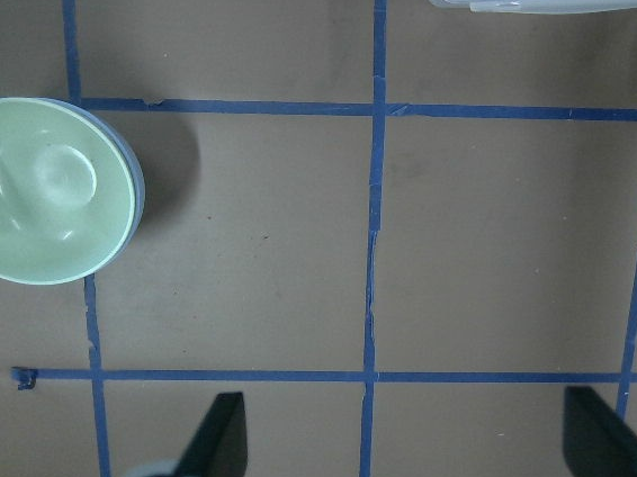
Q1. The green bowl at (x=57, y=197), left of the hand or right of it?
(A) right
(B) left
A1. B

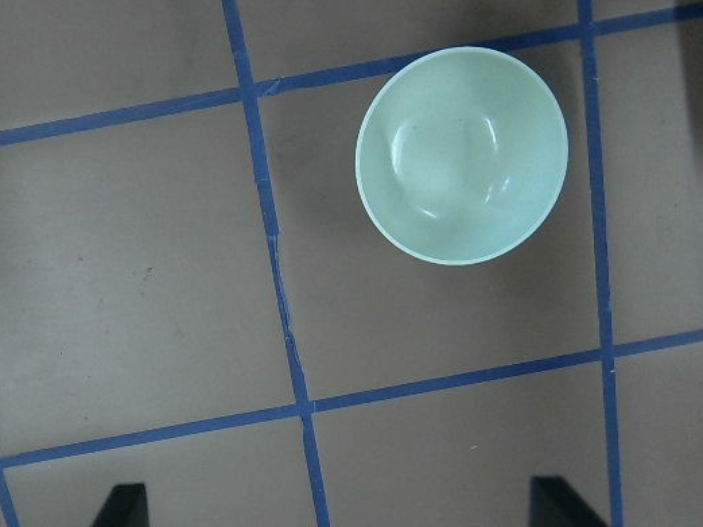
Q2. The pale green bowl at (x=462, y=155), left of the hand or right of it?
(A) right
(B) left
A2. A

